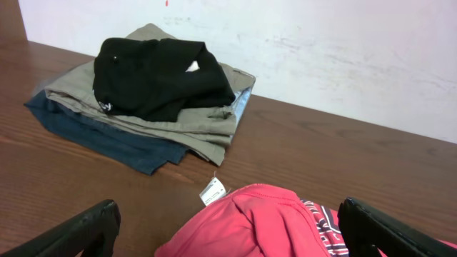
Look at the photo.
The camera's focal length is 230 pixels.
Input: Looking at the cloth near 145,86, how wide is it in m?
Output: 0.198
Input: Depth of the cloth near 145,86 from the viewer in m?
Output: 0.330
